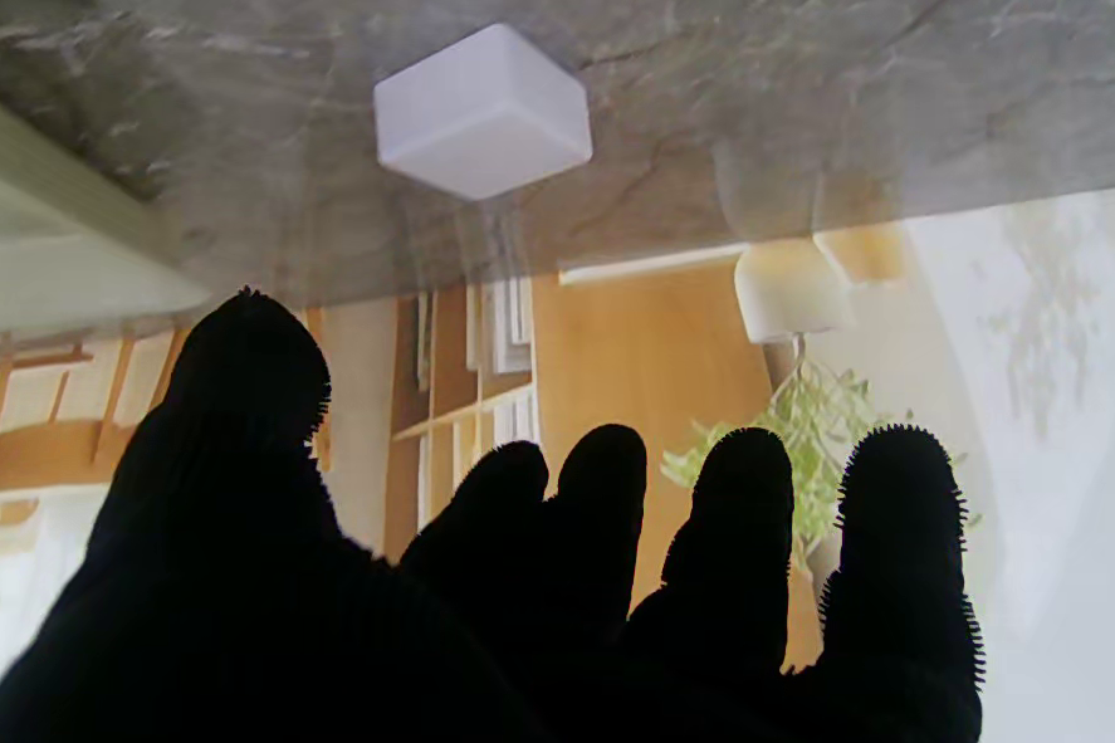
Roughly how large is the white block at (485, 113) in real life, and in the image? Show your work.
Real size ≈ 7.4 cm
Endpoints: (378, 154), (576, 80)
Size in pixels = sqrt((576 - 378)^2 + (154 - 80)^2) = 211 px
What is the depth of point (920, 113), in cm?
31.9
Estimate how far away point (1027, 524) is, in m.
0.40
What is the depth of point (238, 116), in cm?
25.5
